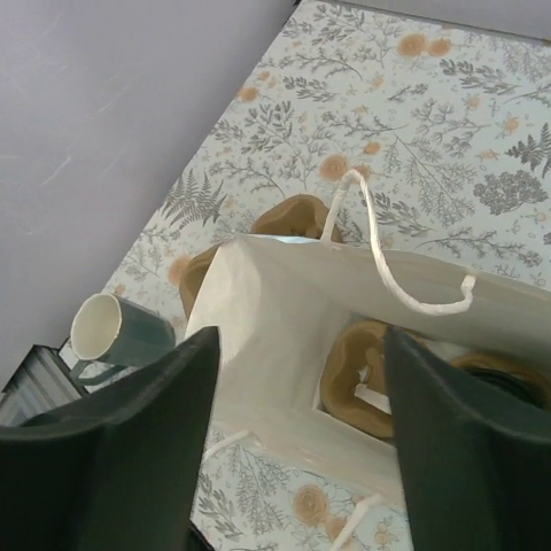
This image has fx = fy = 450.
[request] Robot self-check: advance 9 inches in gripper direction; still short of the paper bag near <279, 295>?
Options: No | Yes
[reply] No
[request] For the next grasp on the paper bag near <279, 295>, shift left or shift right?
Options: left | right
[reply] left
